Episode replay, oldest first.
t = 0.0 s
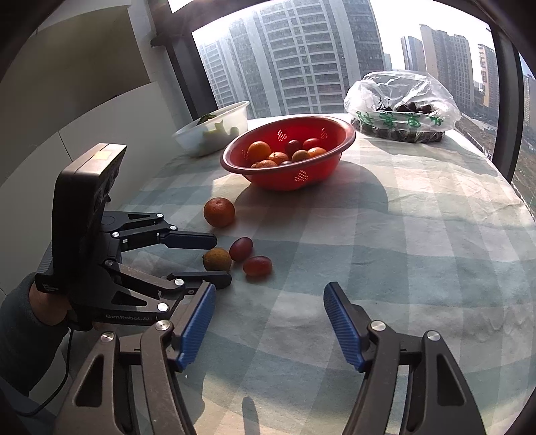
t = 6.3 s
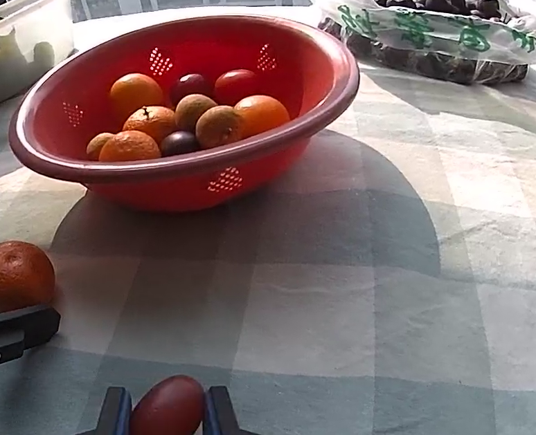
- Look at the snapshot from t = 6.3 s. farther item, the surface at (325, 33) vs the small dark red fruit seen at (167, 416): The surface at (325, 33)
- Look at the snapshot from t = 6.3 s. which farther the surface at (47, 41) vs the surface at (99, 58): The surface at (47, 41)
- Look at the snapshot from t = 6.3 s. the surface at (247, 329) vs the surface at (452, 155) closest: The surface at (247, 329)
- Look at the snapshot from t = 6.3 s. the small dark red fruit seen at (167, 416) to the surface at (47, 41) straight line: 0.394 m
